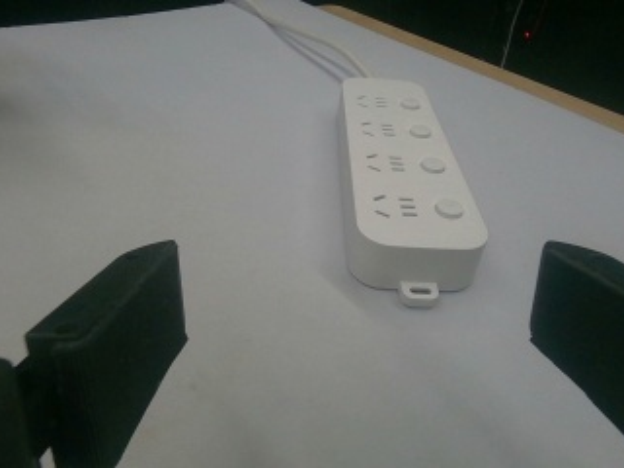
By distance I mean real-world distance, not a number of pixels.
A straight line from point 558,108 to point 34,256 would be 448 mm long.
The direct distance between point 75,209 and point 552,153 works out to 350 mm.
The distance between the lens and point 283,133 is 332 mm.
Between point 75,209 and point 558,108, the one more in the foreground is point 75,209.
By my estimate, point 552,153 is 341 mm from the camera.
